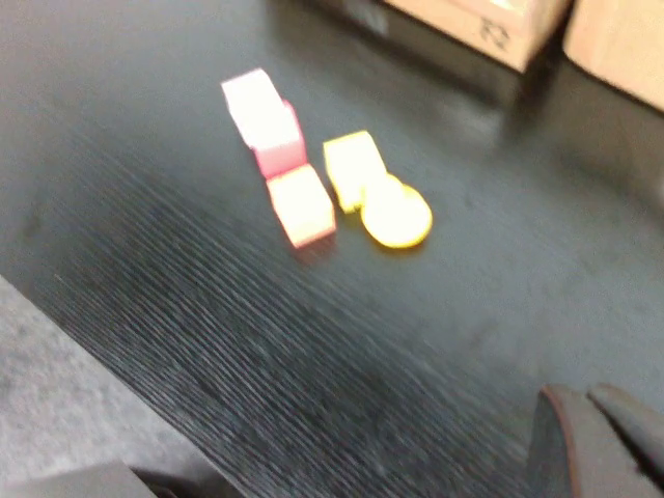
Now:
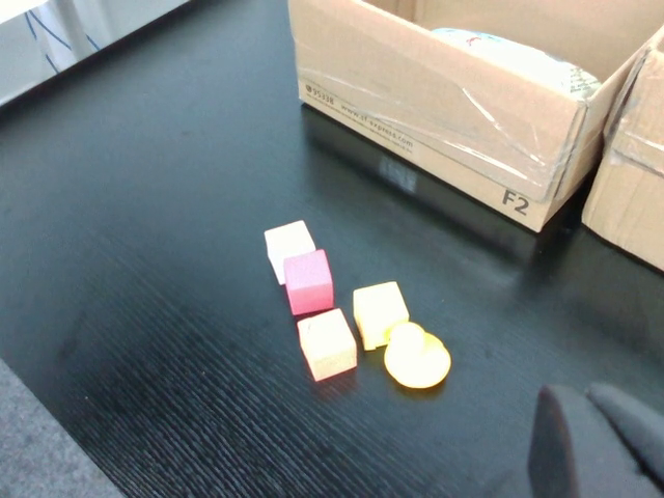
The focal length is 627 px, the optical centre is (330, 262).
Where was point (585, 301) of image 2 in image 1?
[570, 141]
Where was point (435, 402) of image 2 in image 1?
[417, 259]
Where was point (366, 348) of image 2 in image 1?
[343, 207]
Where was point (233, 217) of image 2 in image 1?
[191, 74]
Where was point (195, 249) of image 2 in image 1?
[152, 113]
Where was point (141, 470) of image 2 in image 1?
[123, 344]
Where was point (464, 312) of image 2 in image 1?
[444, 163]
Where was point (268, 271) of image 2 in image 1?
[232, 131]
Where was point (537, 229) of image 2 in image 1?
[521, 67]
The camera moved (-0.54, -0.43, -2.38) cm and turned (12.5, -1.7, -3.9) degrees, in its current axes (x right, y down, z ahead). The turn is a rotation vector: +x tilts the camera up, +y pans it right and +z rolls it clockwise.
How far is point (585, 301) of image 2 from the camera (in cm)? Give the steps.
Same point in image 1: (570, 141)
Lens distortion: small
With the camera's turn undone = (570, 141) rotated by (-12.5, 1.7, 3.9) degrees = (591, 296)
Disparity in x = 591 - 585 = 6 px, too small to triangulate
Depth ≈ 53.8 cm
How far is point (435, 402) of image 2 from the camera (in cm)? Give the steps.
Same point in image 1: (417, 259)
Lens distortion: small
With the camera's turn undone = (417, 259) rotated by (-12.5, 1.7, 3.9) degrees = (434, 405)
Disparity in y = 405 - 402 = 3 px, too small to triangulate
Depth ≈ 48.3 cm
